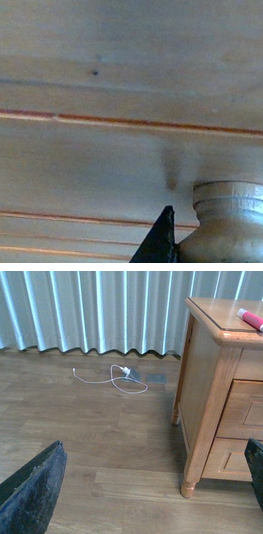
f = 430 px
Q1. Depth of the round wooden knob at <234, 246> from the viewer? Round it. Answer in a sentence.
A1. The camera sees the round wooden knob at <234, 246> at a depth of 8 centimetres.

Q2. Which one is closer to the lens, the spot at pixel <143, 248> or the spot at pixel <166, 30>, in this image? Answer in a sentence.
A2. Looking at the spot at pixel <143, 248> and the spot at pixel <166, 30>, the camera sits closer to the spot at pixel <166, 30>.

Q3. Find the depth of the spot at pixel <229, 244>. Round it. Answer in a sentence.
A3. The z-distance from the camera to the spot at pixel <229, 244> is 8 centimetres.

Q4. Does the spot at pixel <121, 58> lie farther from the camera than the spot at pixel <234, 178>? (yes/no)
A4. No

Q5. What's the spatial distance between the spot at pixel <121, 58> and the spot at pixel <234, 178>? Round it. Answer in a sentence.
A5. The spot at pixel <121, 58> and the spot at pixel <234, 178> sit about 4 centimetres from each other.

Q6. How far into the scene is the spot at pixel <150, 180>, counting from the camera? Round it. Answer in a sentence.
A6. The image puts the spot at pixel <150, 180> at a depth of 9 centimetres.

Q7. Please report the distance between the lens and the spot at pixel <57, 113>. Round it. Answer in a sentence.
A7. The spot at pixel <57, 113> sits 6 centimetres from the camera.

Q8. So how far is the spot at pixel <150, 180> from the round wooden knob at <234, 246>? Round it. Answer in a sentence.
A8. The real-world distance between the spot at pixel <150, 180> and the round wooden knob at <234, 246> is approximately 2 centimetres.

